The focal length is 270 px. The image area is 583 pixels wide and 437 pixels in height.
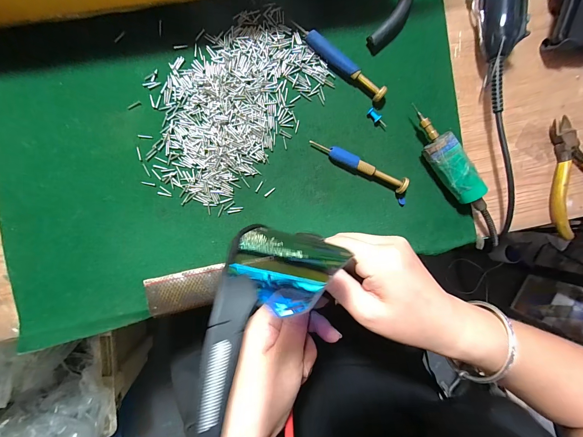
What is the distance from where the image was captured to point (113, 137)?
23.8cm

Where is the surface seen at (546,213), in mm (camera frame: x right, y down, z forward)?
(267, -5, 286)

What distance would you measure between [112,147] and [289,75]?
170mm

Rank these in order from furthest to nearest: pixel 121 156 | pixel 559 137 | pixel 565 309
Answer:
pixel 565 309
pixel 559 137
pixel 121 156

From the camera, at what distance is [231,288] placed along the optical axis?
102 mm

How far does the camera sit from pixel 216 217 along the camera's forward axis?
250 mm

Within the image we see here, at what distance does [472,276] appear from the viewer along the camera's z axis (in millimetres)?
1091

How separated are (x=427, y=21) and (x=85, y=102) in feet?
1.06

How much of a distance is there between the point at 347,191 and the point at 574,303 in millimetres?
1293

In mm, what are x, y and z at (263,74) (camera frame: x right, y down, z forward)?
(-25, -131, 248)

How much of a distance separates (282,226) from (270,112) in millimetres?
106

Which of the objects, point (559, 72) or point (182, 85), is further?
point (559, 72)

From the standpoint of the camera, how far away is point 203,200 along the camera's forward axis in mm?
247

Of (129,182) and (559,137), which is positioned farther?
(559,137)

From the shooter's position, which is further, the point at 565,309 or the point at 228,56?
the point at 565,309

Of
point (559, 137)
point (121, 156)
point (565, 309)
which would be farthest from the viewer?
point (565, 309)

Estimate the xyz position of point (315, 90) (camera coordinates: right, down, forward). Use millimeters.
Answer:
(23, -119, 254)

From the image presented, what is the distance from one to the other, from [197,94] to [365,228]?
0.650ft

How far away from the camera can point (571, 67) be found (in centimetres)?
28.3

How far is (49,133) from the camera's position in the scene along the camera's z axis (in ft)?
0.76

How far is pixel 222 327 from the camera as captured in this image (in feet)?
0.31

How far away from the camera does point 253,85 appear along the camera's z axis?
0.813 ft

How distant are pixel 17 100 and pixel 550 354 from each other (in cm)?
47.3
